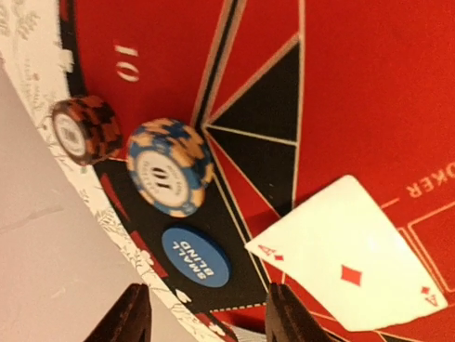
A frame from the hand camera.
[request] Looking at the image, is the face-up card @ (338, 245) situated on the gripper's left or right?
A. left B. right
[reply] B
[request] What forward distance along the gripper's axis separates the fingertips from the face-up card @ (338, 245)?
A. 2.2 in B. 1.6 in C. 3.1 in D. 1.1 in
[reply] D
